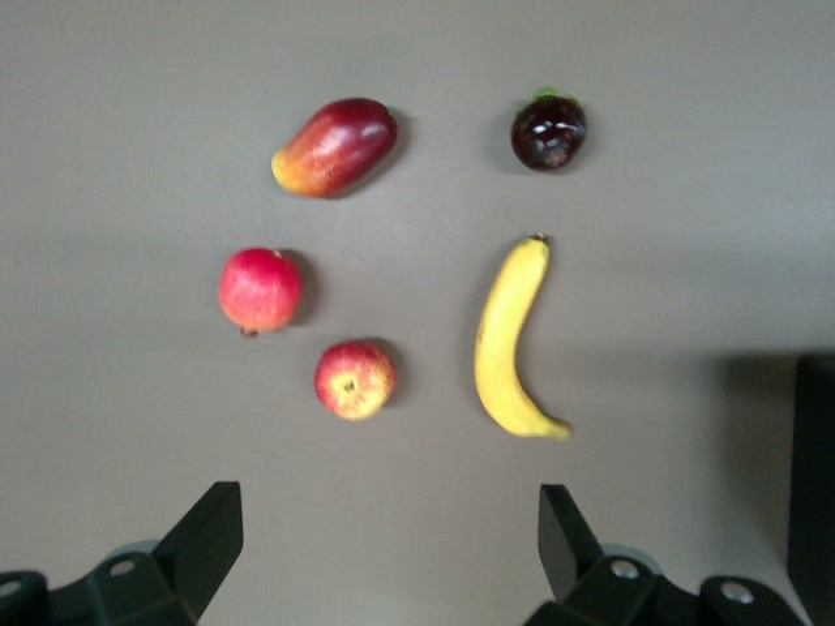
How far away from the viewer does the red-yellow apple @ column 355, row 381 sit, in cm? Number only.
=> 45.8
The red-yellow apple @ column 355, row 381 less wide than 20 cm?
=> Yes.
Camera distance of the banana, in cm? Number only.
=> 46.1
